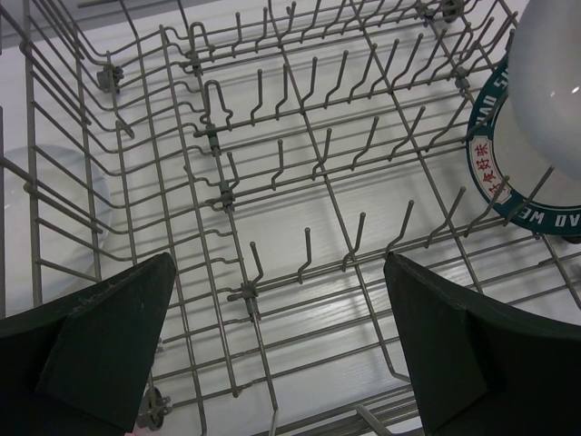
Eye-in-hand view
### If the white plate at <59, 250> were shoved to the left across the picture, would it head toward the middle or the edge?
the edge

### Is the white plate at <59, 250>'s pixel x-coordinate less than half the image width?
yes

